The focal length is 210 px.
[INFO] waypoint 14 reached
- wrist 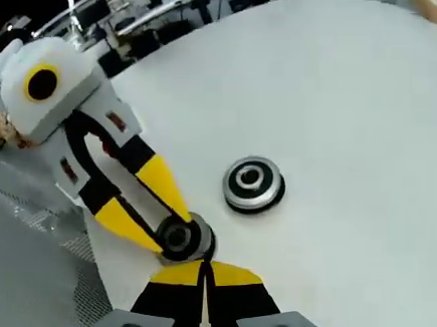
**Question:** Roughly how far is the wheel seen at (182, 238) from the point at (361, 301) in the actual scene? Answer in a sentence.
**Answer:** The distance is about 12.2 cm.

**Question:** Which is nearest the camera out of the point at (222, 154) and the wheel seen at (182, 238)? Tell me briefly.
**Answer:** the wheel seen at (182, 238)

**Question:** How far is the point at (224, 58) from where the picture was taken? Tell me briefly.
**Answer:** Maybe 34.0 cm.

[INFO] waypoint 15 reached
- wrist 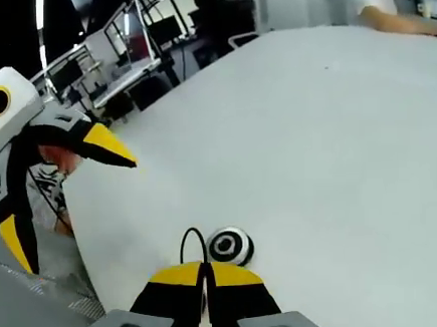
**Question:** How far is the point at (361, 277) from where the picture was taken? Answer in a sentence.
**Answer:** The depth is 12.5 cm.

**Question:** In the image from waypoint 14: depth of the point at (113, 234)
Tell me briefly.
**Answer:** About 17.2 cm from the camera.

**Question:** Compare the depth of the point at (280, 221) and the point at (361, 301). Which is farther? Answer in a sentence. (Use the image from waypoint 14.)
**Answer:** I'd go with the point at (280, 221).

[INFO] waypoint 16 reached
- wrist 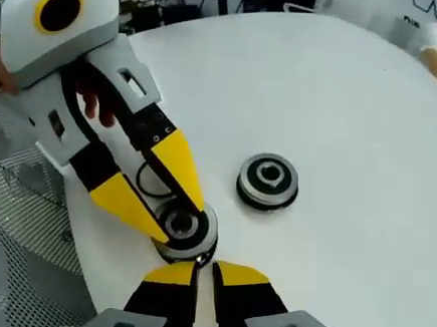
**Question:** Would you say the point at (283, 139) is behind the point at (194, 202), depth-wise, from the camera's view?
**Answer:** yes

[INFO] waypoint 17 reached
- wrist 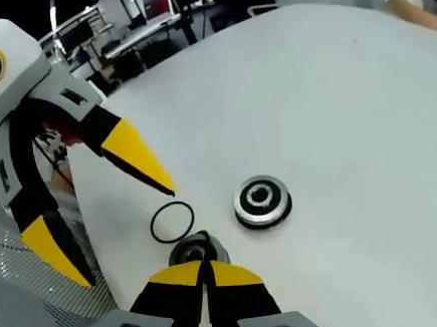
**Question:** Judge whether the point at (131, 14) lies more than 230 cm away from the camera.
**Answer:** yes

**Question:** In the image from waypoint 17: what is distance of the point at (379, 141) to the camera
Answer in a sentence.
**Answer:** The depth is 16.8 cm.

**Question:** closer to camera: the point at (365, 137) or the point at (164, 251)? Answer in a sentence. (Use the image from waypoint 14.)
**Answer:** Pretty sure it's the point at (164, 251).

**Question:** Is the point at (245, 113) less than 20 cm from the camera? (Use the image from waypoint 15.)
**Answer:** no

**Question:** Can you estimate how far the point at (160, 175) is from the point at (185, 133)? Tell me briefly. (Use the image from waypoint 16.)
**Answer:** 7.2 cm or so.

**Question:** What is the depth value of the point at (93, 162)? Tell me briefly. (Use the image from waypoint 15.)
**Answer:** Around 48.7 cm.

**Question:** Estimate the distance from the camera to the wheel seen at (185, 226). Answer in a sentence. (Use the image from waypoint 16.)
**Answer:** The camera is 12.0 cm from the wheel seen at (185, 226).

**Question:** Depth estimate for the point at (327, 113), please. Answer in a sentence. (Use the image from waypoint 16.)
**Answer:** I'd say 21.8 cm.

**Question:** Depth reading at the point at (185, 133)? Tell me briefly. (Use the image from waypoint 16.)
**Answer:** Around 19.7 cm.

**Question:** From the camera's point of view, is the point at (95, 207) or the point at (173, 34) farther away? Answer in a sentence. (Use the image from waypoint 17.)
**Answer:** The farther one is the point at (173, 34).

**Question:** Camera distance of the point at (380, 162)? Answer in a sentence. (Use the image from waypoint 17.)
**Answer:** I'd say 15.4 cm.

